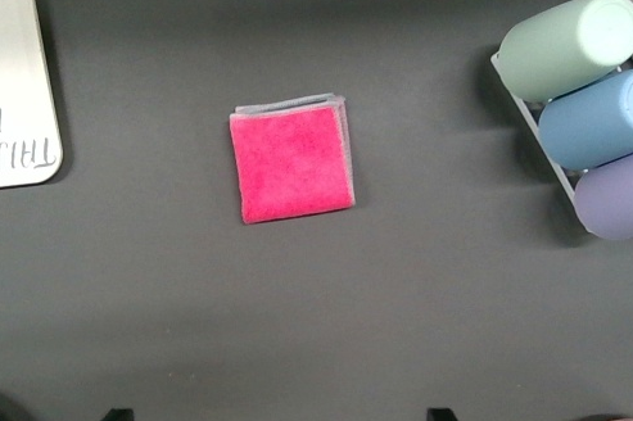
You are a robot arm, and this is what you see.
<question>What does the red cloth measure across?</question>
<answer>~0.118 m.</answer>
